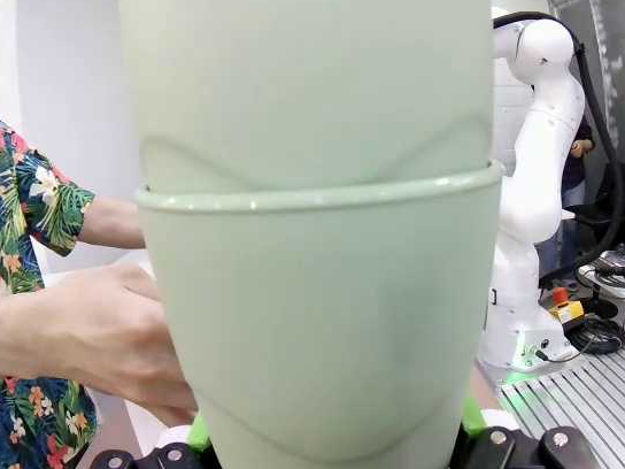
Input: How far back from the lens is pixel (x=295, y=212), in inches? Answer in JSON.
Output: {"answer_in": 2.3}
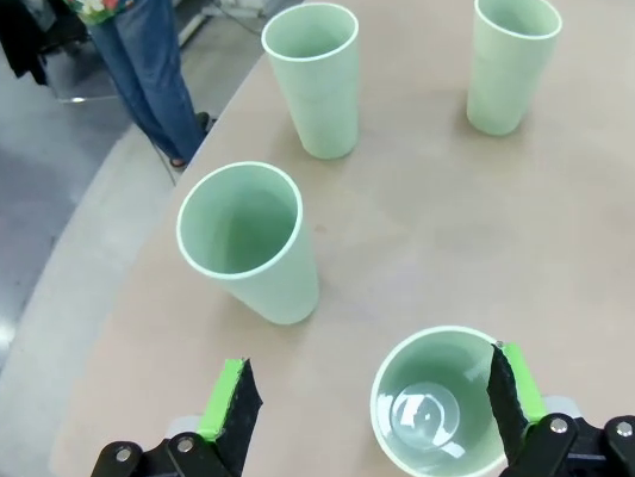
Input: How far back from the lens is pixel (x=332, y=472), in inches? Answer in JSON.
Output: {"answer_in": 13.6}
